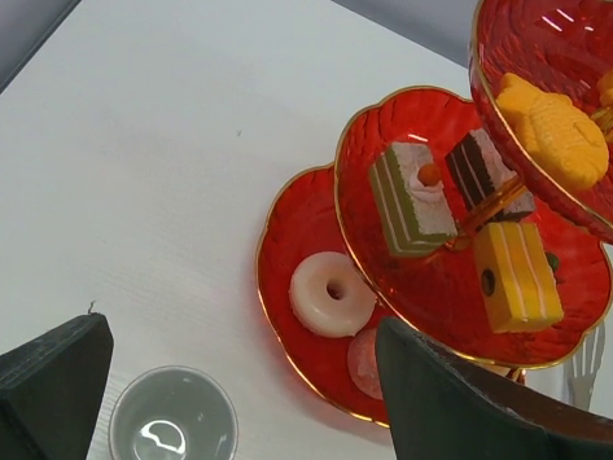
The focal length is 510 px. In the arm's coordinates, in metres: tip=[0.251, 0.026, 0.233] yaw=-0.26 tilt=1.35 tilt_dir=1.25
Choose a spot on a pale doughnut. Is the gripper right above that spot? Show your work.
Pale doughnut: pixel (332, 299)
Going straight down, the gripper lands at: (176, 418)
Error right in the picture ≈ 0.114 m
Error up in the picture ≈ 0.099 m
Picture right, in the arm's axes = (cos(yaw), sin(yaw)) = (cos(-0.26), sin(-0.26)) = (0.966, -0.257)
Picture up, in the arm's axes = (-sin(yaw), cos(yaw)) = (0.257, 0.966)
Move = error right × picture right + error up × picture up = 0.114 × (0.966, -0.257) + 0.099 × (0.257, 0.966) = (0.136, 0.066) m
Goal = tip + move = (0.251, 0.026) + (0.136, 0.066) = (0.387, 0.092) m
Distance to move = √(0.136² + 0.066²) = 0.151 m
Lined up (within 0.02 m)? 0.151 ≥ 0.02, so no
